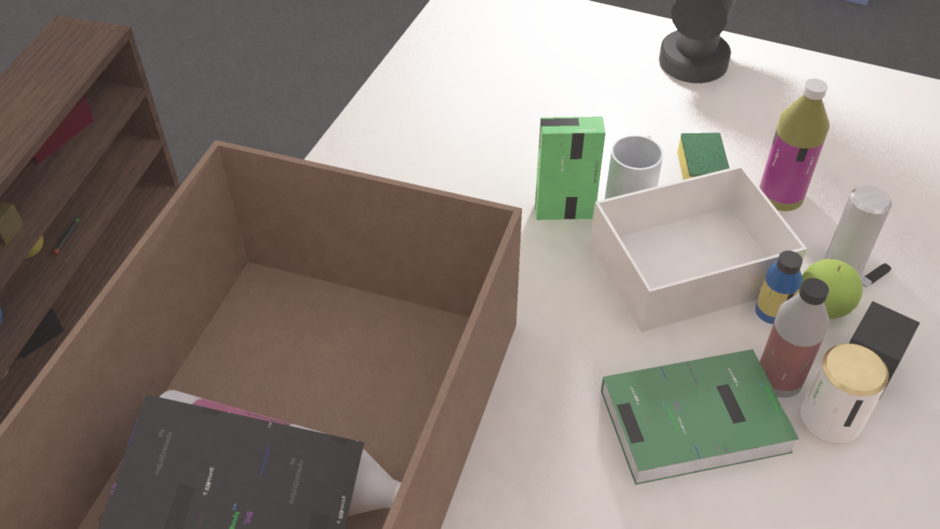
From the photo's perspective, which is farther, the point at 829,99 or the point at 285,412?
the point at 829,99

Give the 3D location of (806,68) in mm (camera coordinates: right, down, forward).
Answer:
(579, -336, 1676)

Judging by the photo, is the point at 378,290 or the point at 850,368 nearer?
the point at 850,368

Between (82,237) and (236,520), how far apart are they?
996 mm

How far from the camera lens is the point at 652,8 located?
9.942 ft

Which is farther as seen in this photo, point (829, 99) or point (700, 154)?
point (829, 99)

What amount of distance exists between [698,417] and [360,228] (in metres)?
0.479

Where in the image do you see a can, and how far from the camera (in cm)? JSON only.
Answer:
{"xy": [859, 226], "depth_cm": 128.0}

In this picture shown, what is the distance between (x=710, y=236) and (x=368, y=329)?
1.677 ft

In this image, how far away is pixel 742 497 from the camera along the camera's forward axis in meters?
1.132

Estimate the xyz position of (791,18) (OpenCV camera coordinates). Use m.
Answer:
(0.987, -0.757, 2.993)

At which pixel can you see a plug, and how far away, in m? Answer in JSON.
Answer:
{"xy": [875, 275], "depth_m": 1.348}

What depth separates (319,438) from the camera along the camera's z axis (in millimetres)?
1059

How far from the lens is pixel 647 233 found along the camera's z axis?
1.412 meters

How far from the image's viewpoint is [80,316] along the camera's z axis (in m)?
1.858

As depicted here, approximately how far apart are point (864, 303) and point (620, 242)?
350 millimetres

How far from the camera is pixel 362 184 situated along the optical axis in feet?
3.884

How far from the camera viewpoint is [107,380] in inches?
43.11

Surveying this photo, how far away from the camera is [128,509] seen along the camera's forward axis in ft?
3.236
